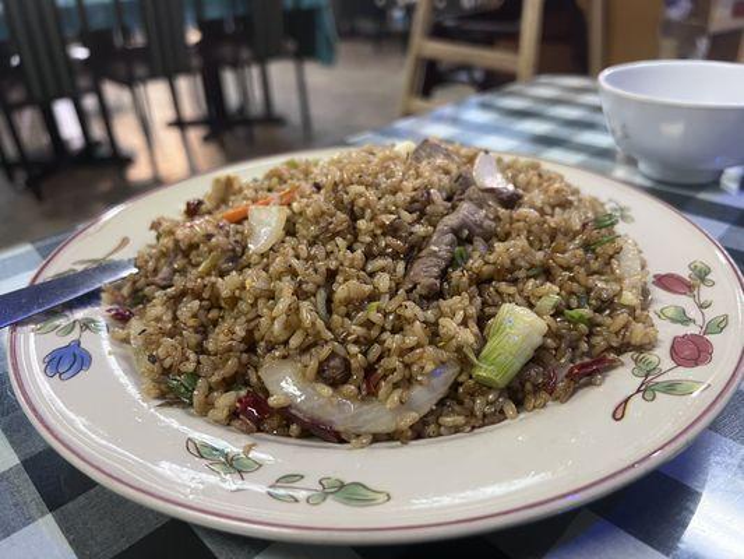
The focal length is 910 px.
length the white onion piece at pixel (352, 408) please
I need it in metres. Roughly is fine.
0.06 m

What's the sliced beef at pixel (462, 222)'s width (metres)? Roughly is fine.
0.02 m

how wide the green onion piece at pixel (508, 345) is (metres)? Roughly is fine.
0.02 m

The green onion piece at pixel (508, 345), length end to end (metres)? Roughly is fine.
0.03 m

